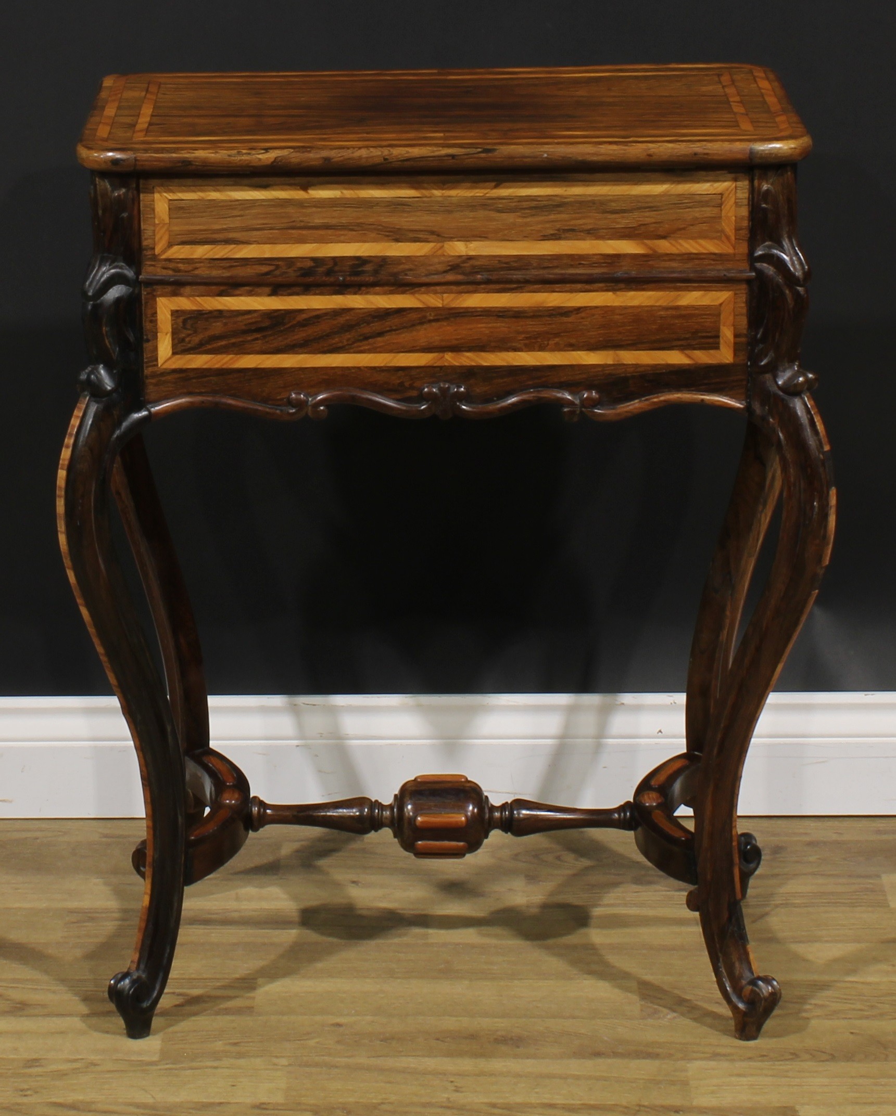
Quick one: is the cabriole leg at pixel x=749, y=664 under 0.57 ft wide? yes
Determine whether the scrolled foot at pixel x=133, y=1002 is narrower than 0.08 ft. no
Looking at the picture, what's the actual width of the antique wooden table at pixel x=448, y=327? Maybe 1.9 ft.
